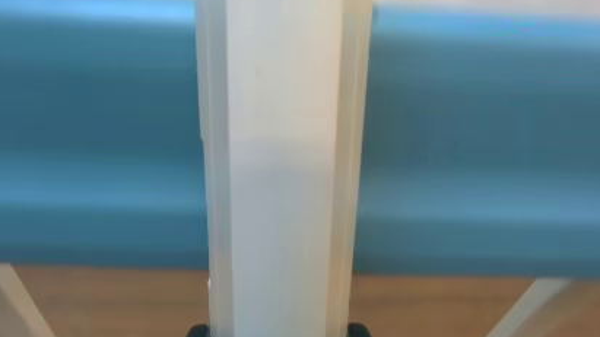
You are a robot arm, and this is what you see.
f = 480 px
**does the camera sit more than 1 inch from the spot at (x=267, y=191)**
yes

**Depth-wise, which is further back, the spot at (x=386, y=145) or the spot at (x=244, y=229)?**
the spot at (x=386, y=145)

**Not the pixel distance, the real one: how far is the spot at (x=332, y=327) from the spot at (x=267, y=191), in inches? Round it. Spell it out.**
one inch

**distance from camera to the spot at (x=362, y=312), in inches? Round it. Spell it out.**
sixteen inches

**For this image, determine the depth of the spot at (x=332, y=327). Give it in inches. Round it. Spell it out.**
three inches

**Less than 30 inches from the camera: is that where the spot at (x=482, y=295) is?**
yes

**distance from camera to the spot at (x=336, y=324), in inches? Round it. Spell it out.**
three inches

